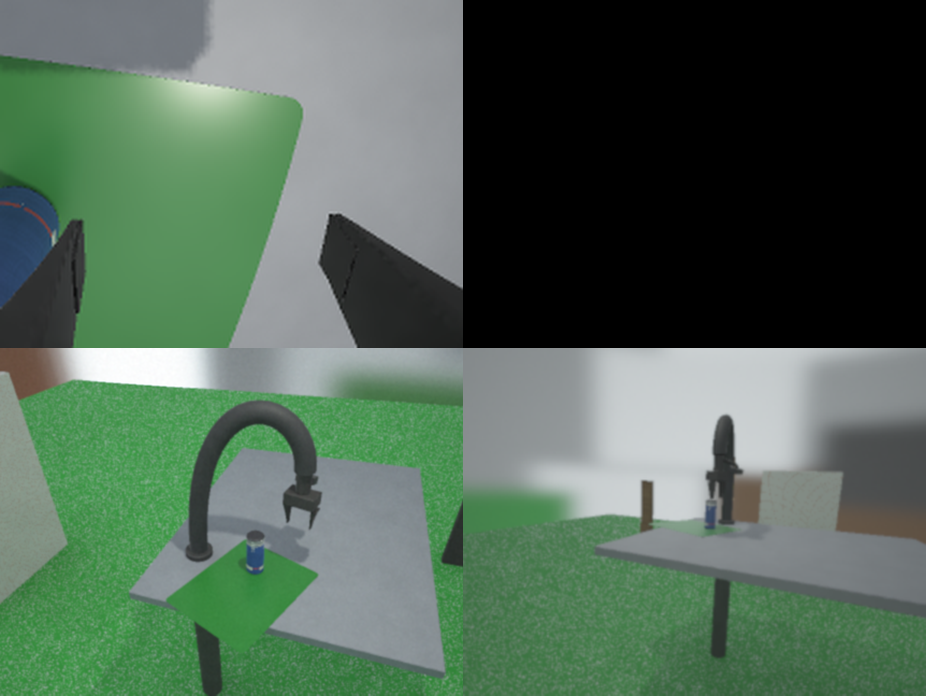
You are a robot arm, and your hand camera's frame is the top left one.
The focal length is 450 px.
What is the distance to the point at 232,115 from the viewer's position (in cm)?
26.7

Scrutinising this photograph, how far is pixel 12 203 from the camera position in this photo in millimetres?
237

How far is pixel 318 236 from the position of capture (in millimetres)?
319

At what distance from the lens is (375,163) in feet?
0.992

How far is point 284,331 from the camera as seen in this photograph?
0.357 m
